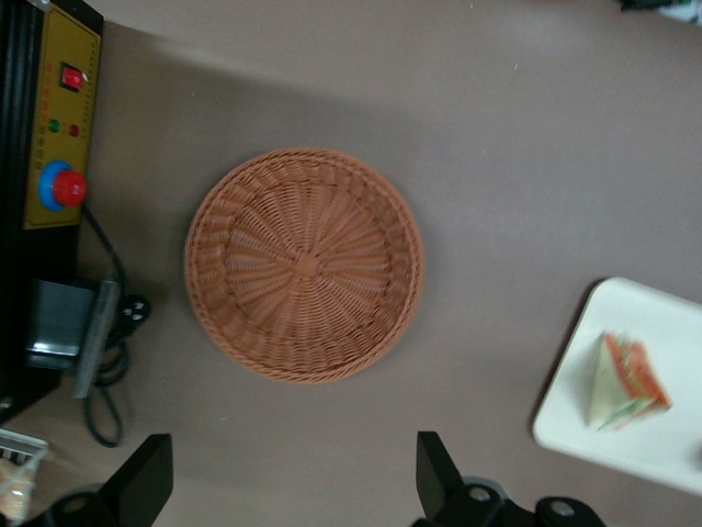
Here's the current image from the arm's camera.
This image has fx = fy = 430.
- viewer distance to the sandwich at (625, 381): 54.0 cm
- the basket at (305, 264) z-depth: 55.5 cm
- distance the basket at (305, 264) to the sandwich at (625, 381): 43.7 cm
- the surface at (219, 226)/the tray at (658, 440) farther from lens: The tray at (658, 440)
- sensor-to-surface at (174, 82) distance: 52.6 cm
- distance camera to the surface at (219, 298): 54.9 cm
